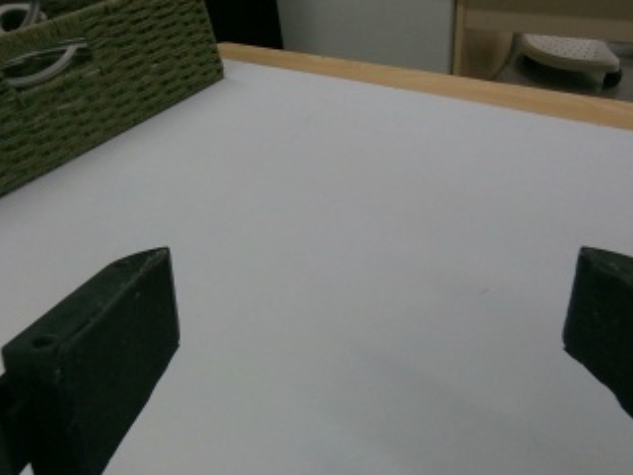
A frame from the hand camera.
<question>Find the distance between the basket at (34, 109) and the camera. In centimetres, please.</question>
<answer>40.0 cm</answer>
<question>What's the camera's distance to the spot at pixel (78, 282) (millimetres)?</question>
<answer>303 mm</answer>
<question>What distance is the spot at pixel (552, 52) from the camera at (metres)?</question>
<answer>1.550 m</answer>
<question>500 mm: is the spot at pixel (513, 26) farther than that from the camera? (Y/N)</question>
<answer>Y</answer>
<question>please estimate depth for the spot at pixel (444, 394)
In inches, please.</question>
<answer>8.1 in</answer>
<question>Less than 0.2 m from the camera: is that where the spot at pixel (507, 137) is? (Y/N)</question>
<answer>N</answer>
